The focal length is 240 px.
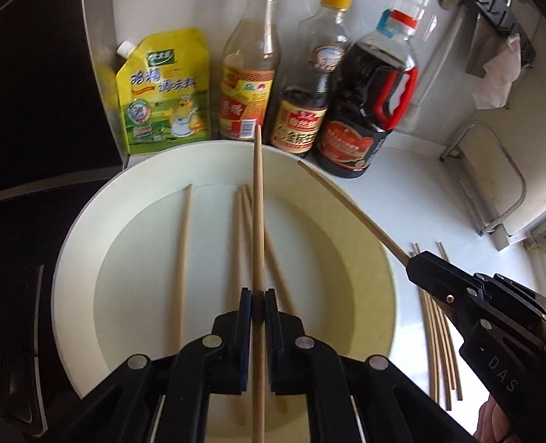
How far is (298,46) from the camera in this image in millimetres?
213

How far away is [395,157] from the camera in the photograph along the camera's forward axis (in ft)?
1.40

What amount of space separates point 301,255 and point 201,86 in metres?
0.25

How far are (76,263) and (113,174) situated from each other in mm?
166

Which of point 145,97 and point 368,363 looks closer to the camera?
point 368,363

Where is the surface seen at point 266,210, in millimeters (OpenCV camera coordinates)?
(-7, -12, 263)

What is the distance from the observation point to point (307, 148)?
33.1cm

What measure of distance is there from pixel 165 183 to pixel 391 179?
1.175 feet

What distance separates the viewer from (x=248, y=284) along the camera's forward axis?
0.707 ft

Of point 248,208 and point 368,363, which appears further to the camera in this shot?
point 248,208

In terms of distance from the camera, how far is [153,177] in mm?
219

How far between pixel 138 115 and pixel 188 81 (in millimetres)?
81

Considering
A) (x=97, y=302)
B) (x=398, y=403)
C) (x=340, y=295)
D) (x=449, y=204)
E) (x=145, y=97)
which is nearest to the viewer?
(x=398, y=403)

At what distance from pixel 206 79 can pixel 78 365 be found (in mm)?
336

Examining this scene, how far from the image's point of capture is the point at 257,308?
0.365ft

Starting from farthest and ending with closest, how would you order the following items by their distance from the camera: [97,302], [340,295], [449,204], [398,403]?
[449,204]
[340,295]
[97,302]
[398,403]

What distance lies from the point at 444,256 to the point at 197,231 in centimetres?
37.7

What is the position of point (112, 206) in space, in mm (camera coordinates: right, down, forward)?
(-152, -16, 192)

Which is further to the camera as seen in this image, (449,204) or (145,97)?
(449,204)

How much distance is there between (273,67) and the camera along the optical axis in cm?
22.9

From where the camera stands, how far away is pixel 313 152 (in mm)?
356

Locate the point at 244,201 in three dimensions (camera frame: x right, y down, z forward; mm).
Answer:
(-31, -22, 260)

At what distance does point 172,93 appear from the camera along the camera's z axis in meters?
0.26
